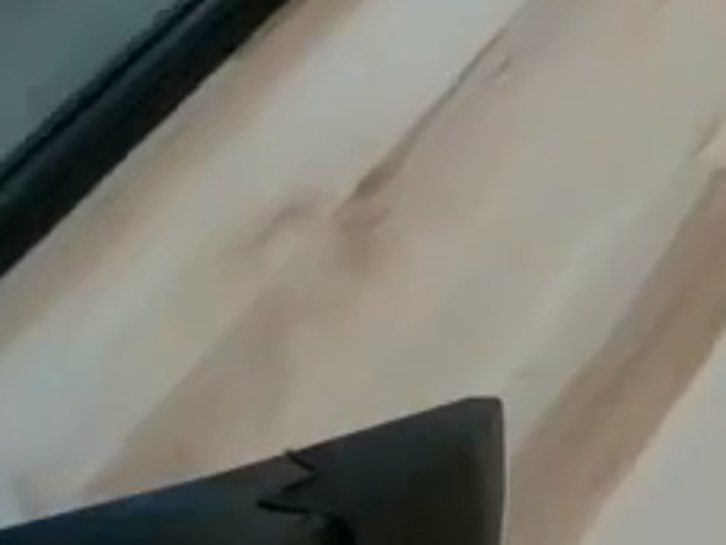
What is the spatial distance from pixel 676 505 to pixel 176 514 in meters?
0.189

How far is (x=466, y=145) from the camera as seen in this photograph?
0.329 meters

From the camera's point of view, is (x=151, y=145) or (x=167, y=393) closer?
(x=167, y=393)

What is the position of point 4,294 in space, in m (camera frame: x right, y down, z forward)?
(-0.117, 0.007, 0.376)

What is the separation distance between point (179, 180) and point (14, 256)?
0.061m

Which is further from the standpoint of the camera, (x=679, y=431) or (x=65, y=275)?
(x=65, y=275)

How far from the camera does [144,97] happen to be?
1.300 ft

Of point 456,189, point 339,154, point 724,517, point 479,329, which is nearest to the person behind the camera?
point 724,517

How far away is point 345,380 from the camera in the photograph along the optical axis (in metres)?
0.294

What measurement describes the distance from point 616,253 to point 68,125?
21.0cm

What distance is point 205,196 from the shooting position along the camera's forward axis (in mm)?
364

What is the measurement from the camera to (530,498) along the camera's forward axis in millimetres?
249

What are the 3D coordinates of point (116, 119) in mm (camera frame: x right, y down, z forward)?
(-85, -55, 392)

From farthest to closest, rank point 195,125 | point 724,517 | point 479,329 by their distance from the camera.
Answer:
point 195,125 → point 479,329 → point 724,517

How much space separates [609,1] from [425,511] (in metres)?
0.296

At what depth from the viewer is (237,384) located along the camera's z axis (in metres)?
0.310

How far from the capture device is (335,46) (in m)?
0.386

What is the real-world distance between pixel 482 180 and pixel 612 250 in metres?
0.053

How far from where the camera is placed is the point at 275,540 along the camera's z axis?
0.062 metres

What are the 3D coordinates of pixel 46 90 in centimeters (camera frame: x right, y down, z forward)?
(-56.7, -33.5, 204.4)

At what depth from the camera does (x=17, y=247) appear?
0.382 m

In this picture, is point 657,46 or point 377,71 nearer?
point 657,46

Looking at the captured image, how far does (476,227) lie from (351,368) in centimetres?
5.5
